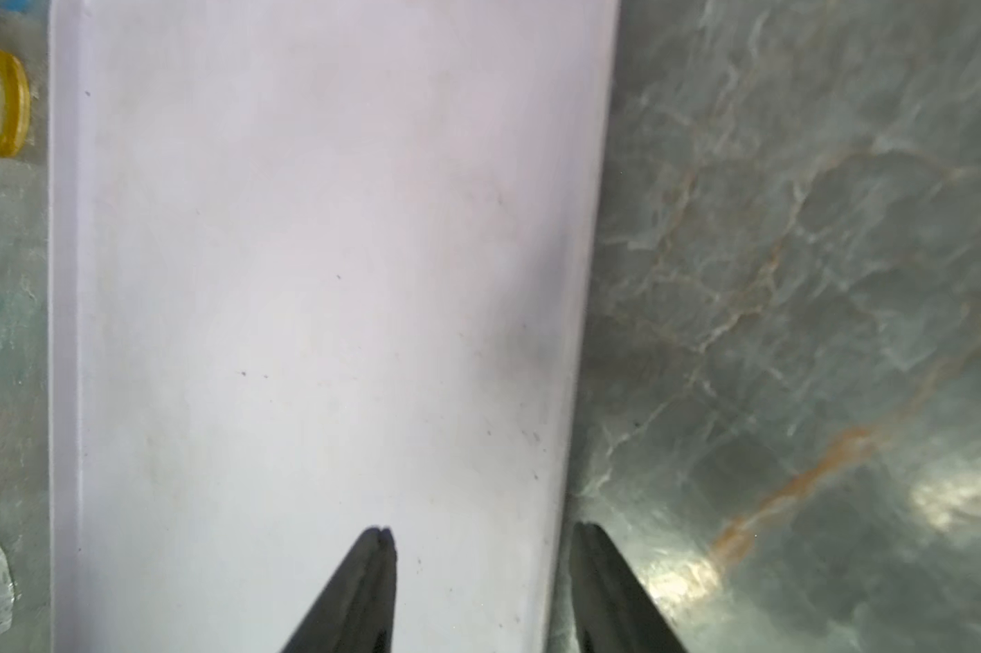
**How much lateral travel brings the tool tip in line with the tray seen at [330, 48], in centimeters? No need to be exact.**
5 left

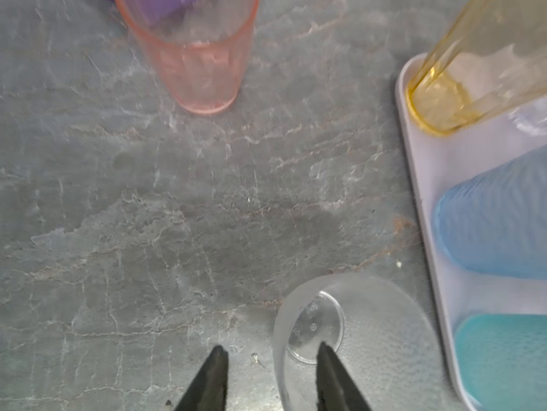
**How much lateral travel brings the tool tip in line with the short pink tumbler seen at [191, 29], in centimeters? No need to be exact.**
6 left

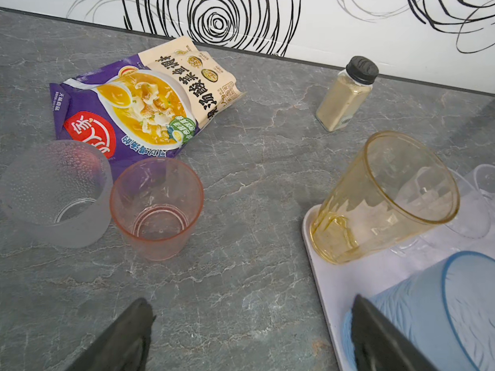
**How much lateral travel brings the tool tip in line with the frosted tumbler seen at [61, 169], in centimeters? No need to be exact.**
17 left

